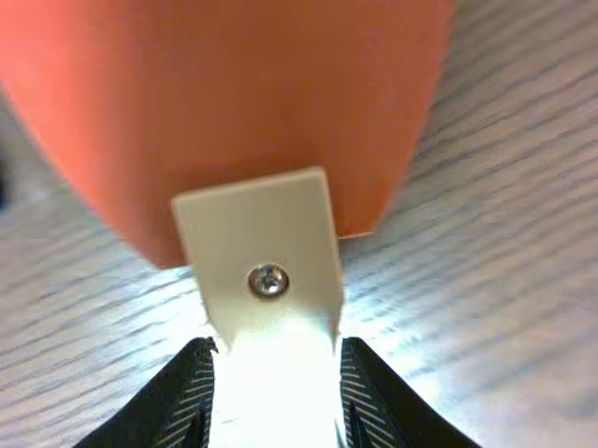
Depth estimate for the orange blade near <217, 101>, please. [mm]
82 mm
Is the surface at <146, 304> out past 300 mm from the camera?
no
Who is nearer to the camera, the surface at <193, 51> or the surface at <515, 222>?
the surface at <193, 51>
